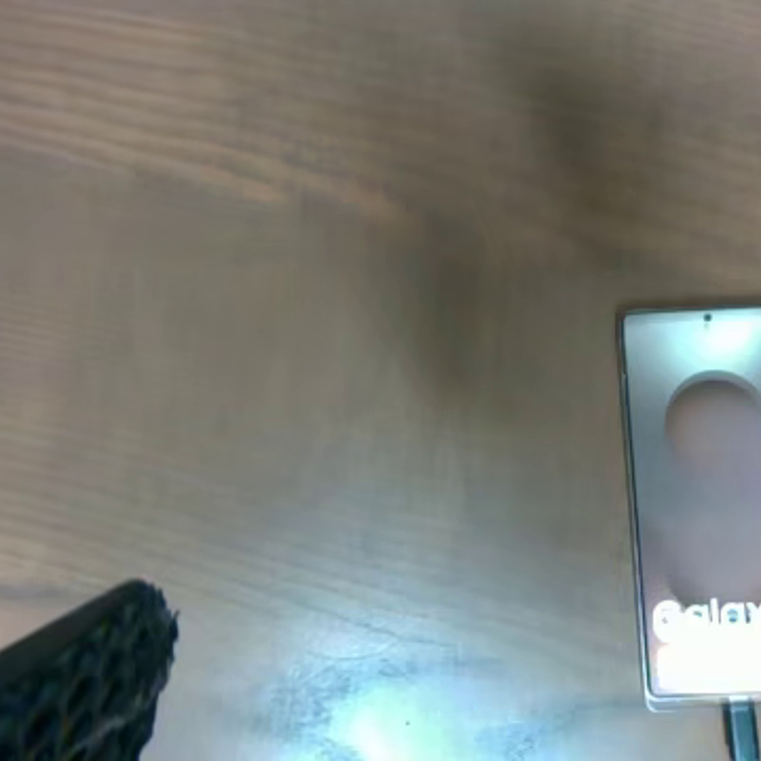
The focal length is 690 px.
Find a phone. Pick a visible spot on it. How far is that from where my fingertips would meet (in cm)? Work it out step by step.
Where the fingertips would meet: pixel (472, 623), depth ≈ 9.5 cm
Phone: pixel (715, 421), depth ≈ 29.2 cm
Ahead = object depth - fingertip depth = 29.2 - 9.5 = 19.7 cm
Right of the fingertips ≈ 10.1 cm
Down from the fingertips ≈ -1.6 cm
Straight-line distance = √(ahead² + right² + down²) = √(19.7² + 10.1² + (-1.6)²) = 22.2 cm
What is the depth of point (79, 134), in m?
0.317
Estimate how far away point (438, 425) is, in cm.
30.0
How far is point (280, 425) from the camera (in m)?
0.299
